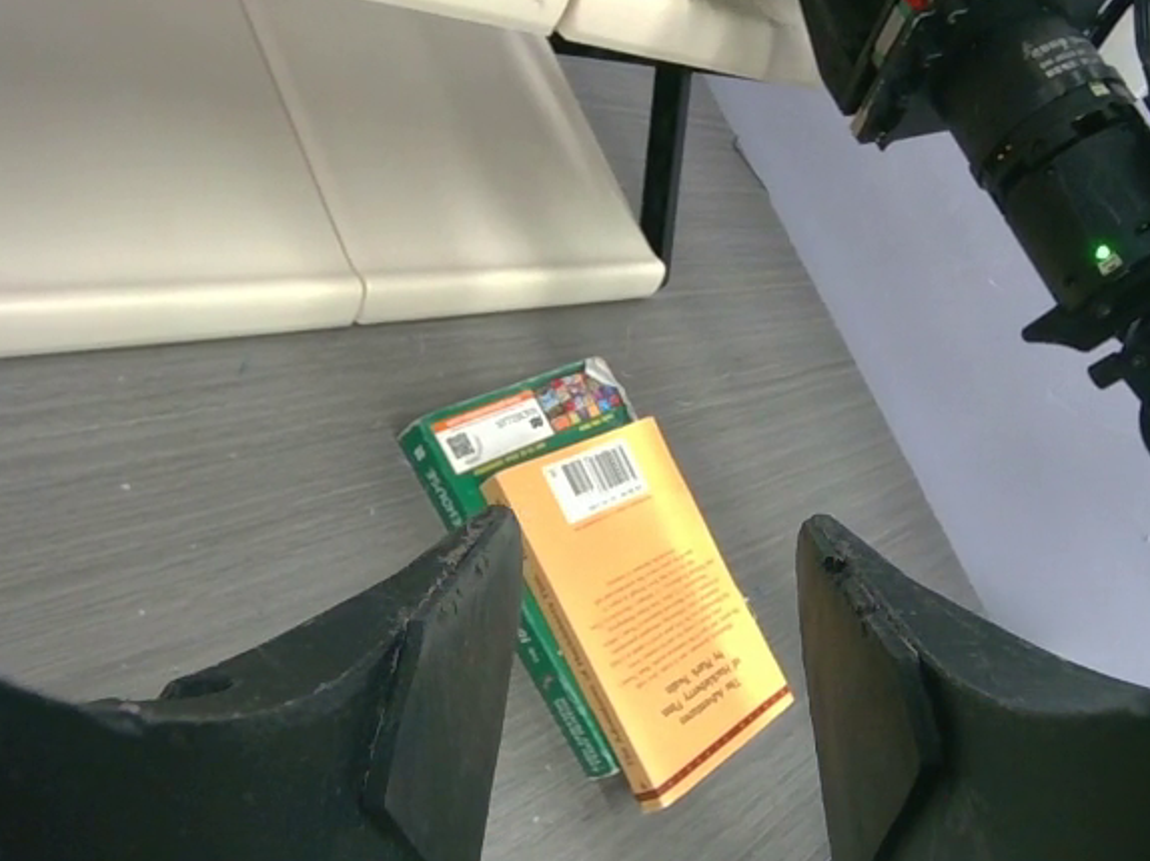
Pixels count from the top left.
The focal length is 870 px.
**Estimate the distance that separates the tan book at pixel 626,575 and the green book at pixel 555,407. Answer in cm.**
Approximately 10.6 cm.

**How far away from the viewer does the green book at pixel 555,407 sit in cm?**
Approximately 48.0 cm.

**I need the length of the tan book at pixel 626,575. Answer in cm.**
Approximately 17.2 cm.

